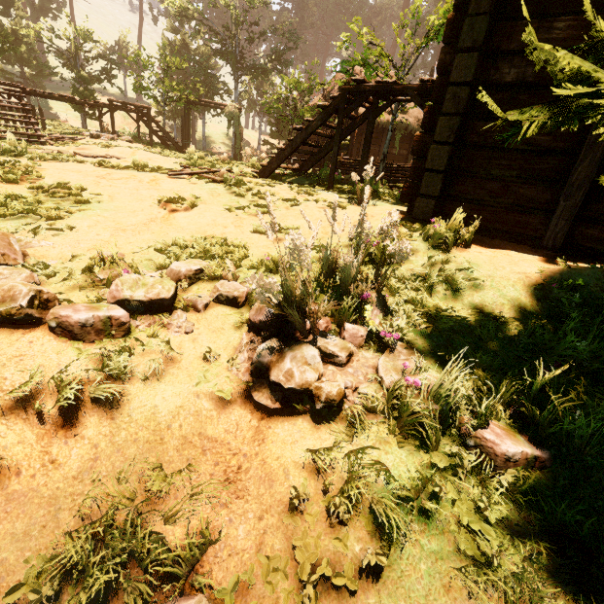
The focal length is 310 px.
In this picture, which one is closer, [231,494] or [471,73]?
[231,494]

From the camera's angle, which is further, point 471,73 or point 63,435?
point 471,73

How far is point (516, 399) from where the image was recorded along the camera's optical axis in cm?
248

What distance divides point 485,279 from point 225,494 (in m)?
3.44

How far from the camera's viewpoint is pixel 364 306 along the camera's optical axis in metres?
3.00

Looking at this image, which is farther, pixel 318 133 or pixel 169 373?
pixel 318 133

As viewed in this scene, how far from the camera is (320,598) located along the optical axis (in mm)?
1661

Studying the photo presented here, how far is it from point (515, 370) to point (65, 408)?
3.43 m

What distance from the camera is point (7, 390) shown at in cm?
214

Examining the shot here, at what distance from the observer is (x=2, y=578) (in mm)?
1648

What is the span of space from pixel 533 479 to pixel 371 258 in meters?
2.74

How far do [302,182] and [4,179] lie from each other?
20.7ft

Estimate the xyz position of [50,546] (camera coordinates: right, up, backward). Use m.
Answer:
(-1.45, -1.41, -1.78)

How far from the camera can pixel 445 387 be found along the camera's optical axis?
225 cm

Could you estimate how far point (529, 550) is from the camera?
1915mm

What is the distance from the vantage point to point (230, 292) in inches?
136

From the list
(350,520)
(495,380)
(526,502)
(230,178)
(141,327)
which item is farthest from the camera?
(230,178)

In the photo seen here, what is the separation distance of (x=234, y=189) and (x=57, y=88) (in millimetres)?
47142

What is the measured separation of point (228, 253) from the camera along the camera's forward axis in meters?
4.27

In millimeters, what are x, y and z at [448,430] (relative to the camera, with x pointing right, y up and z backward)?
(1099, -962, -2345)

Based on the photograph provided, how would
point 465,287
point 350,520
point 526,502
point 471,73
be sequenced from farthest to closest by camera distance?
point 471,73, point 465,287, point 526,502, point 350,520

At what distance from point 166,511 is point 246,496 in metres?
0.50

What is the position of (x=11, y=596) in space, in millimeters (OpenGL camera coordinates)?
(-1501, -1520, -1595)
